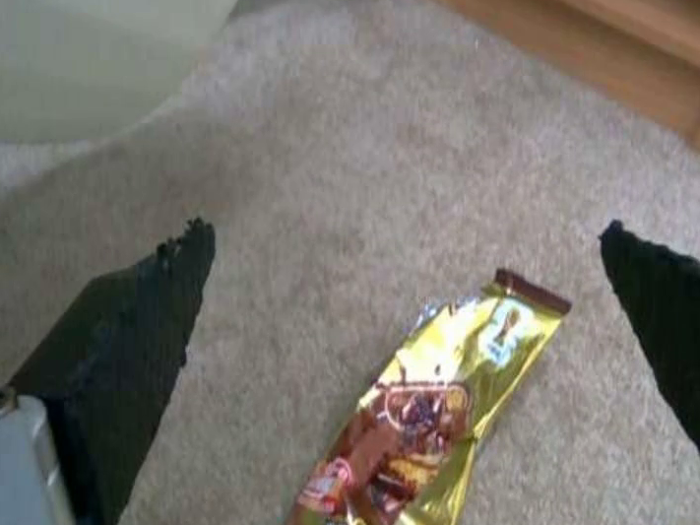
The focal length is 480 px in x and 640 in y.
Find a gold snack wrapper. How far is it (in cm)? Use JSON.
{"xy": [430, 410], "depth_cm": 26.3}
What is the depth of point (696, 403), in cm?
9.3
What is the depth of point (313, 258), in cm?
33.5
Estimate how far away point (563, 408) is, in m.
0.288
